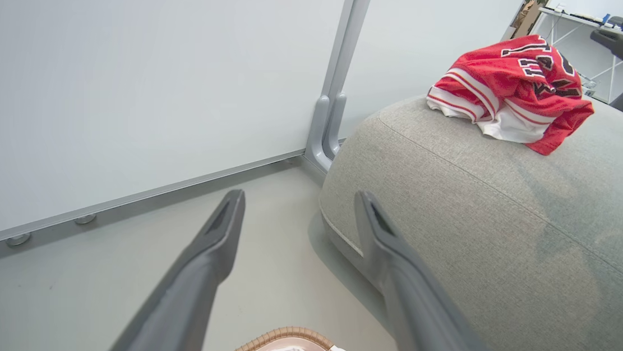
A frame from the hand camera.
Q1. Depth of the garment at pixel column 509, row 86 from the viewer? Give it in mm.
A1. 355 millimetres.

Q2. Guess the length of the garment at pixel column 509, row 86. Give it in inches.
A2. 7.1 inches.

